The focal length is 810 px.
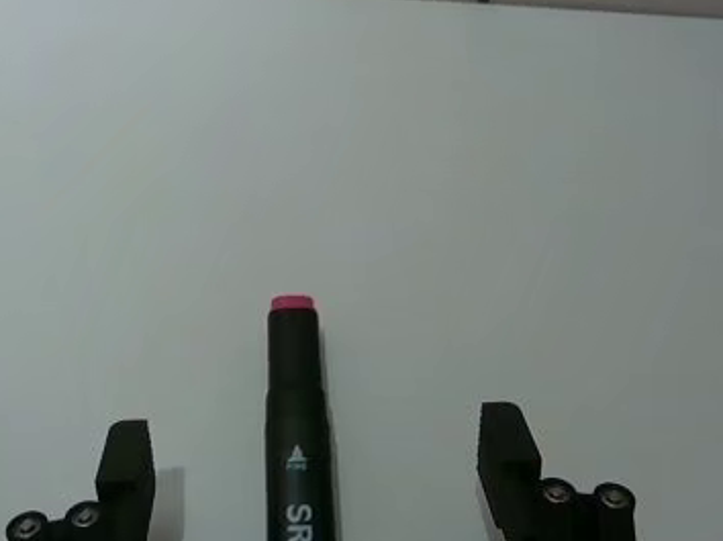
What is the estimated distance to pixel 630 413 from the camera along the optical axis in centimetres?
22.4

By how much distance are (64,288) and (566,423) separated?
0.480 ft

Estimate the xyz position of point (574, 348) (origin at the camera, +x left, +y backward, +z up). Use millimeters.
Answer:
(-60, -237, -22)

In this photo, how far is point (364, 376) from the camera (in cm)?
22.1

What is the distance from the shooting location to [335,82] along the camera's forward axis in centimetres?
30.4

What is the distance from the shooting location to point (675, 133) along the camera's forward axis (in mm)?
300

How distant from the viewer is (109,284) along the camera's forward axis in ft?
0.777

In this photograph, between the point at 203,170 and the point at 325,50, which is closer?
the point at 203,170

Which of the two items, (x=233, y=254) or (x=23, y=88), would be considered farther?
(x=23, y=88)

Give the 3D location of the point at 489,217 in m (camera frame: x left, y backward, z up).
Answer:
(-0.042, -0.270, 0.018)

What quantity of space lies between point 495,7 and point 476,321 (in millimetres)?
157

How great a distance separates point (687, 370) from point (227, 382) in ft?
0.422

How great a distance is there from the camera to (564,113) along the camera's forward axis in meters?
0.302

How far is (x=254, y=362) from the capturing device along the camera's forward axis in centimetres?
22.0

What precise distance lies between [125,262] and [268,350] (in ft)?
0.213

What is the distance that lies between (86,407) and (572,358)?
0.438 feet

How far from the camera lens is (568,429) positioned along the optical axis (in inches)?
8.55

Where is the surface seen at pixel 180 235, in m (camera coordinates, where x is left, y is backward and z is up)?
(0.057, -0.252, 0.011)

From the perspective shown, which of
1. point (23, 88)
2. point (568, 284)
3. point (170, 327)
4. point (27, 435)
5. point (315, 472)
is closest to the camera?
point (315, 472)

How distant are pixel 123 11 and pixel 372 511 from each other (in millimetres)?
229

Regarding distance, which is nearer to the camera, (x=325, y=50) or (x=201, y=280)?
(x=201, y=280)

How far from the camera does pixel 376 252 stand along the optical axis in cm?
25.4

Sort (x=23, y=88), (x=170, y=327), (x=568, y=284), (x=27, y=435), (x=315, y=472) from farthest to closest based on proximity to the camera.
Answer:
(x=23, y=88), (x=568, y=284), (x=170, y=327), (x=27, y=435), (x=315, y=472)
